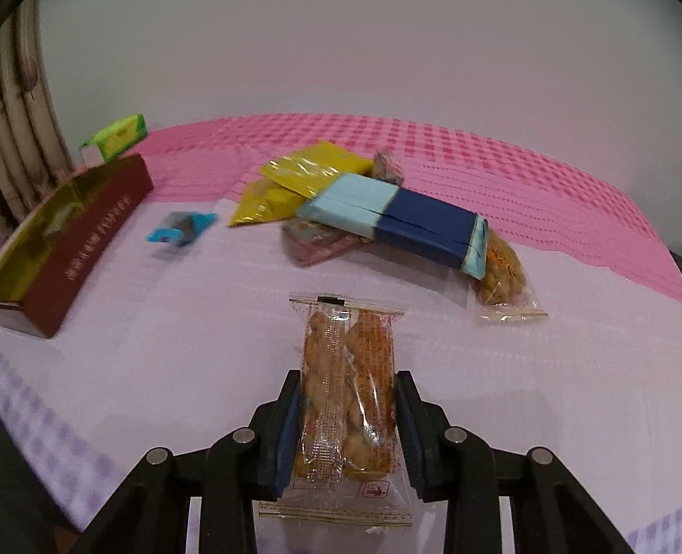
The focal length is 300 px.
Can you tell how far the small blue candy at (180, 226) is from the camera in inches? -> 8.4 inches
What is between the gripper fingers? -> A clear packet of brown snacks
If I'm looking through this camera, how far away is the tablecloth at (158, 361) in inches? -> 6.1 inches
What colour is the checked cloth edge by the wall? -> The checked edge by the wall is pink.
How far apart, point to point, are the tablecloth at (158, 361) and the blue bar at (388, 217) in inches? -> 6.8 inches
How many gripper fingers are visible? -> Two gripper fingers
